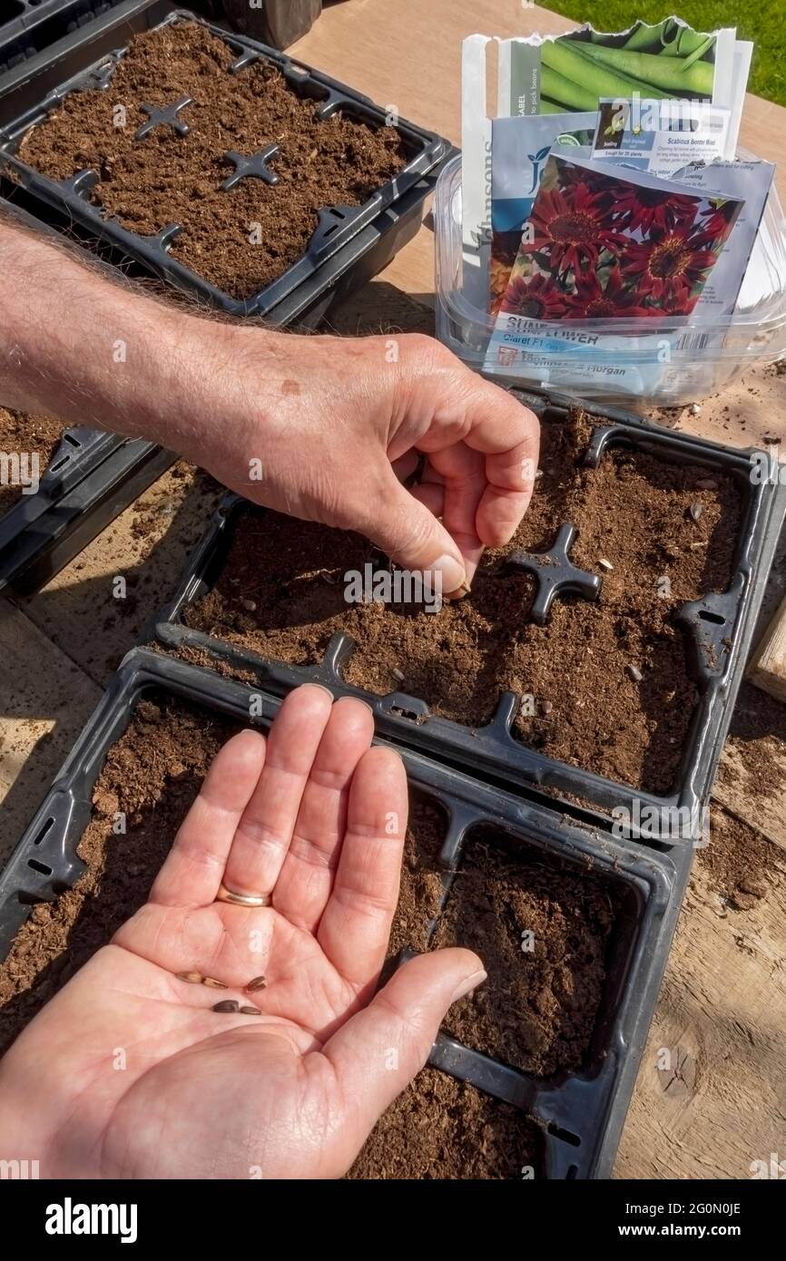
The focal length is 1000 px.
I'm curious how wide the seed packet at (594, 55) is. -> 9.2 cm
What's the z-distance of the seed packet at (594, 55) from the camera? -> 43.2 cm
